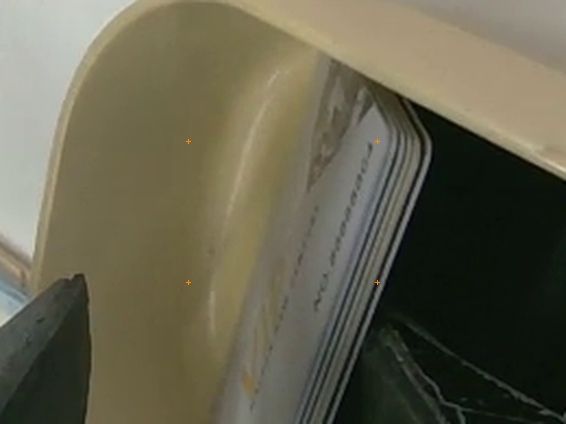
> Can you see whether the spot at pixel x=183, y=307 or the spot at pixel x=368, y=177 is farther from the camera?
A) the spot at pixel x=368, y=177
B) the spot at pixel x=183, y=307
B
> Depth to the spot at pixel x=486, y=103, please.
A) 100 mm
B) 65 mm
A
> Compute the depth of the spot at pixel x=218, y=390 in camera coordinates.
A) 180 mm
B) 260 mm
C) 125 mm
A
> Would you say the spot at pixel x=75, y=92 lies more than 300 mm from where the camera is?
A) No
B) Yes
A
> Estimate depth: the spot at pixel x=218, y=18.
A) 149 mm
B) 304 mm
A
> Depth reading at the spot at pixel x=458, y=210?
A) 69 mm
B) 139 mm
B
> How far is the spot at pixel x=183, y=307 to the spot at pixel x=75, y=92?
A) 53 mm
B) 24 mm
A
